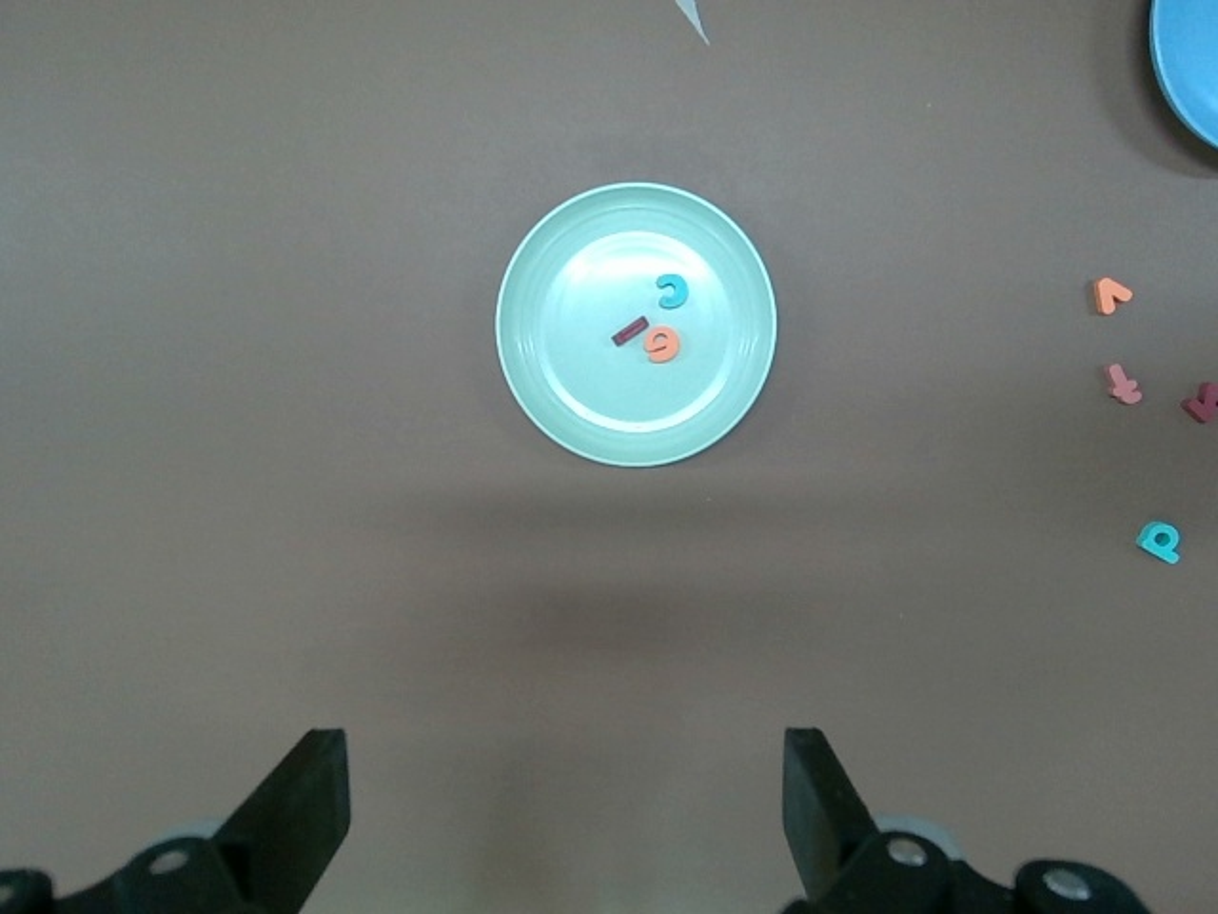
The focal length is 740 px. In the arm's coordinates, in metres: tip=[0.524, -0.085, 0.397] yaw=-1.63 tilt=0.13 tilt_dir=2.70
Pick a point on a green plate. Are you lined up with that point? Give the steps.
Green plate: pixel (619, 408)
Going straight down, the gripper lands at: (626, 441)
Gap right in the picture: about -0.005 m
Gap up in the picture: about 0.024 m
Picture right, in the arm's axes = (cos(yaw), sin(yaw)) = (cos(-1.63), sin(-1.63)) = (-0.059, -0.998)
Picture up, in the arm's axes = (-sin(yaw), cos(yaw)) = (0.998, -0.059)
Move = gap right * picture right + gap up * picture up = -0.005 * (-0.059, -0.998) + 0.024 * (0.998, -0.059) = (0.024, 0.004) m
Target = tip + move = (0.524, -0.085) + (0.024, 0.004) = (0.548, -0.081) m
Distance to move = sqrt(0.024^2 + 0.004^2) = 0.024 m
Lined up (within 0.02 m)? 0.024 >= 0.02, so no
